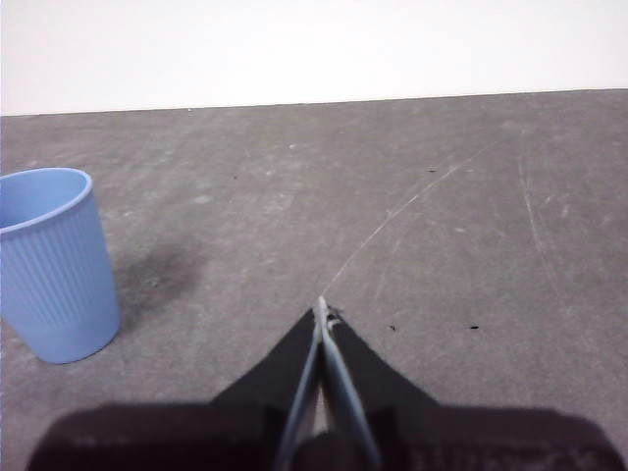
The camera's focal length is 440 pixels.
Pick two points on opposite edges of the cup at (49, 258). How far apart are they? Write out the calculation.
Physical size ≈ 11.9 cm
Endpoints: (33, 170), (68, 361)
Size in pixels = sqrt((68 - 33)^2 + (361 - 170)^2) = 194 px
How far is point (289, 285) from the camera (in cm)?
34.0
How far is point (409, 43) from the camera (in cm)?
67.1
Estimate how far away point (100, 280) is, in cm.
27.4
